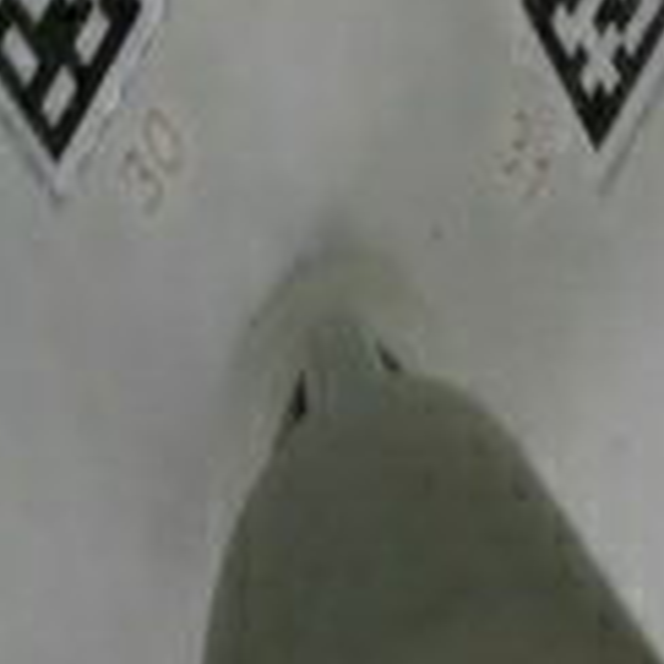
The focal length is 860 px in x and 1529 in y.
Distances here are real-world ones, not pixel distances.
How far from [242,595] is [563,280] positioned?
0.087 metres

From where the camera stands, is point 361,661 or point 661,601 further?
point 661,601

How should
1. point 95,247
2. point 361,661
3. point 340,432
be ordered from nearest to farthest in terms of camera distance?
point 361,661, point 340,432, point 95,247

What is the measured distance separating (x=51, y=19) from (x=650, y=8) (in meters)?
0.097

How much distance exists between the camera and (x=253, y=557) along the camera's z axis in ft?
0.260

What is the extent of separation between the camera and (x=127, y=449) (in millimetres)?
144

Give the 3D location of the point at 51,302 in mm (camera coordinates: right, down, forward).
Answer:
(-44, -3, 140)

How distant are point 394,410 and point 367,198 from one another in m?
0.061

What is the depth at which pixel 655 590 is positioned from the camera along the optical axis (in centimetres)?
15.5

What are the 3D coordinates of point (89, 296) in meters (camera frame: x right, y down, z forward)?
(-0.038, -0.003, 0.141)

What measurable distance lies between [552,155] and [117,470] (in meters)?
0.079

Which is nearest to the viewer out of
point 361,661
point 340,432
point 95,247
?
point 361,661

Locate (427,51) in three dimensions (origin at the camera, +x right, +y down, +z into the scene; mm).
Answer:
(16, -26, 141)

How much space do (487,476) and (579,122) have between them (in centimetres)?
8.2

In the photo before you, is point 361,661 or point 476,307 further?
point 476,307

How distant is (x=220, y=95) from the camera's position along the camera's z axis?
0.139m

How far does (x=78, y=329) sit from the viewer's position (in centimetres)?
14.1

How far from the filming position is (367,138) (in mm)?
142

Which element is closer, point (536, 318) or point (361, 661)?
point (361, 661)

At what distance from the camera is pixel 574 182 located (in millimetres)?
146

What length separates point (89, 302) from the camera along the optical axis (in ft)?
0.461

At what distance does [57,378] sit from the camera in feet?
0.464

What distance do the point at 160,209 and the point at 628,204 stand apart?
3.11 inches
